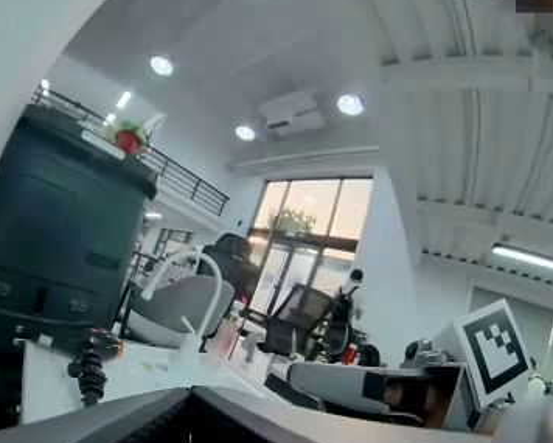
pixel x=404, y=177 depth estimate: 105.4 inches
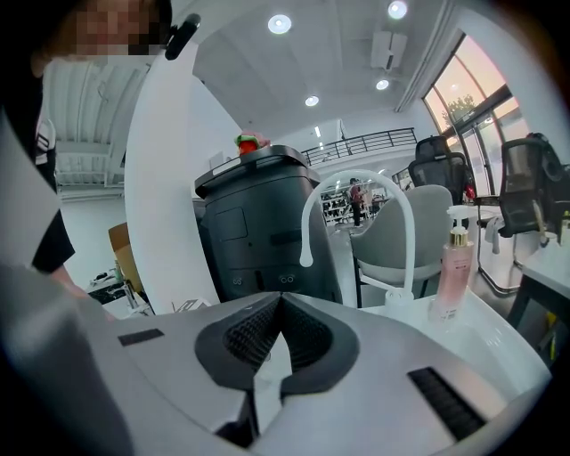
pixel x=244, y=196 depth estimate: 20.1 inches
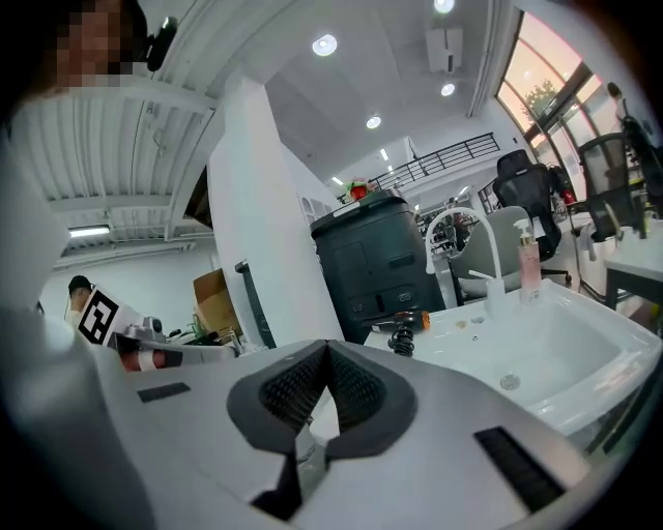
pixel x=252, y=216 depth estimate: 25.3 inches
